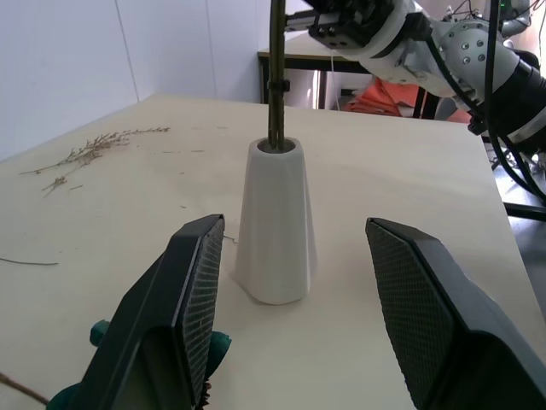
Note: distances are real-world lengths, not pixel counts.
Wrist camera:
| Distance (the point at 516,133, the point at 256,194) | 241 millimeters |
| measured depth of the point at 293,152 | 243 millimeters |
| nearer the camera, the point at 516,133 or the point at 55,158 | The point at 516,133 |
| depth of the point at 234,237 | 377 millimeters |
| nearer to lens (the point at 256,194 / the point at 113,161) | The point at 256,194 |
| line length the point at 113,161 to the point at 408,260 | 584 millimeters |
| the point at 408,260 depth estimate | 76 millimeters |
